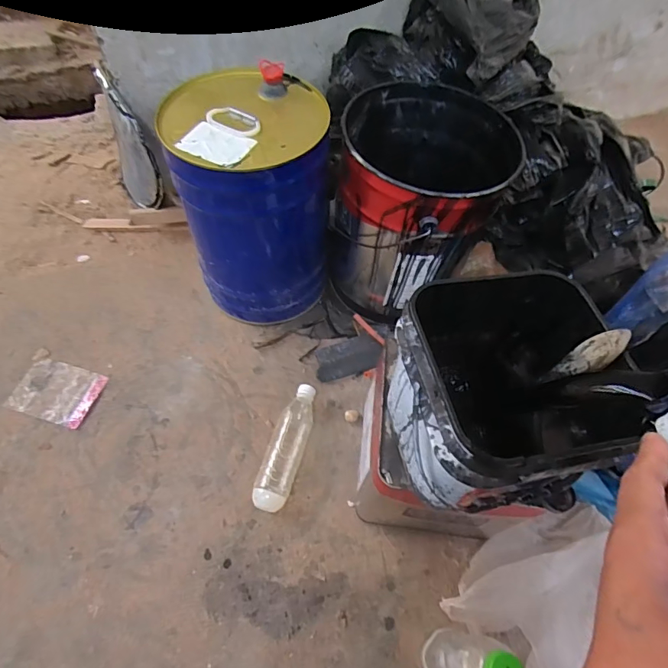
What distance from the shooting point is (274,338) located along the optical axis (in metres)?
0.89

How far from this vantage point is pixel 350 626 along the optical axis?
652 mm

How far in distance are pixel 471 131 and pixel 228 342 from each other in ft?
1.98

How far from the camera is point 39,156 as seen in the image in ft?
3.84

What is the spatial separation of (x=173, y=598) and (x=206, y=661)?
0.10 meters

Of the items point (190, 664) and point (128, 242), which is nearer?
point (190, 664)

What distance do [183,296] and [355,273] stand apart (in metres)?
0.37

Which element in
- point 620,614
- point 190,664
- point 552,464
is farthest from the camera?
point 190,664

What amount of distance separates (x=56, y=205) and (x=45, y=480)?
65.5 centimetres

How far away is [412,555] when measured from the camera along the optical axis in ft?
2.33

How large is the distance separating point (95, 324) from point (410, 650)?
785mm

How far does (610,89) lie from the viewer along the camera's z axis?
1.26 m

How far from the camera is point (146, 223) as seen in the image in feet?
3.21

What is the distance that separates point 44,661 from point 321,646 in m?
0.37

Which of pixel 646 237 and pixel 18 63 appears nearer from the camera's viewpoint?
pixel 646 237

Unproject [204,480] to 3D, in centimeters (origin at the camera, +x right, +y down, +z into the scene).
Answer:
(-21.8, 24.6, 74.7)

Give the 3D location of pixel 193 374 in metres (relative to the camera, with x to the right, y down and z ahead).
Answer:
(-0.266, 0.078, 0.841)

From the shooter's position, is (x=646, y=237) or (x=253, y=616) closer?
(x=253, y=616)

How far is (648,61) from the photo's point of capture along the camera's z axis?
1.23 metres

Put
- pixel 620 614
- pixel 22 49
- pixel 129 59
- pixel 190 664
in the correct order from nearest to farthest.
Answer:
pixel 620 614
pixel 190 664
pixel 129 59
pixel 22 49

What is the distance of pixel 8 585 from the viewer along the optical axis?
2.111 feet

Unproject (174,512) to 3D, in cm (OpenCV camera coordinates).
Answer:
(-25.8, 28.9, 71.8)

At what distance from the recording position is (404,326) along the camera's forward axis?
0.46m
